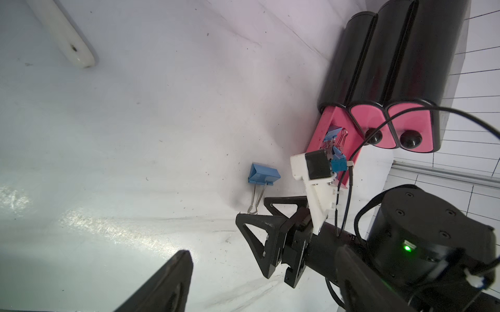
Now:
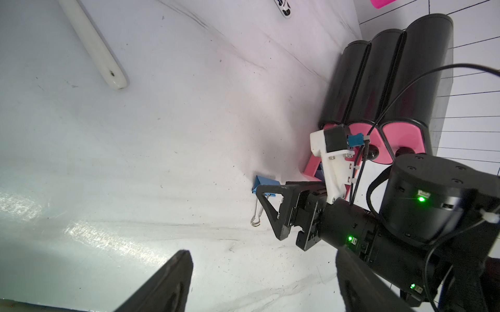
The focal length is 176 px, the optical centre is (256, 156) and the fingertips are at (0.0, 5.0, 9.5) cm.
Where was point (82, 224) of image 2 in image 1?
[58, 223]
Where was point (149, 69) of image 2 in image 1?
[121, 43]
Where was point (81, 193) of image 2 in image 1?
[53, 190]
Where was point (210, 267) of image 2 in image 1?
[206, 260]
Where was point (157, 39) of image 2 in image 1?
[129, 6]
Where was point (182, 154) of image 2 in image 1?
[168, 142]
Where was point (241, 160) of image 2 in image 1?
[235, 148]
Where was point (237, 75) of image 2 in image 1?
[228, 52]
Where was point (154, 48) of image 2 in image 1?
[125, 17]
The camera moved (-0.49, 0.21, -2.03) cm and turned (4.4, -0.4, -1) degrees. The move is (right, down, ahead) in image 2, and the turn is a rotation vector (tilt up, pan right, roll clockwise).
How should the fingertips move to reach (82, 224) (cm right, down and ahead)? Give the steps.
Match in image 1: (58, 223)
Lens distortion: small
With the camera's turn undone = (58, 223) rotated by (-4.4, 0.4, 1) degrees = (53, 235)
Parallax in x = 53 − 82 = -29 px
Pixels from centre = 53 − 256 = -203 px
Depth = (focal length × move right − pixels from centre × move ahead) ÷ parallax = (176 × (-0.49) − (-203) × (-2.03)) ÷ (-29) = (-86.24 − 412.09) ÷ (-29) = -498.33 ÷ (-29) = 17.2 cm
Right of the camera ≈ -17.2 cm
Down from the camera ≈ 6.3 cm
From the fingertips = (right, down, depth) − fingertips = (-17.2, 6.3, 17.2) − (0.0, 5.0, 9.5) = (-17.2, 1.3, 7.7) cm
Between the fingers? no
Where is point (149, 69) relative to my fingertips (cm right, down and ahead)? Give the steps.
Match in image 1: (121, 43)
Lens distortion: small
With the camera's turn undone = (121, 43) rotated by (-4.4, 0.4, 1) degrees = (131, 60)
Parallax in x = 131 − 149 = -18 px
Pixels from centre = 131 − 256 = -125 px
Depth = (focal length × move right − pixels from centre × move ahead) ÷ parallax = (176 × (-0.49) − (-125) × (-2.03)) ÷ (-18) = (-86.24 − 253.75) ÷ (-18) = -339.99 ÷ (-18) = 18.9 cm
Right of the camera ≈ -11.6 cm
Down from the camera ≈ -8.8 cm
From the fingertips = (right, down, depth) − fingertips = (-11.6, -8.8, 18.9) − (0.0, 5.0, 9.5) = (-11.6, -13.8, 9.4) cm
Between the fingers? no
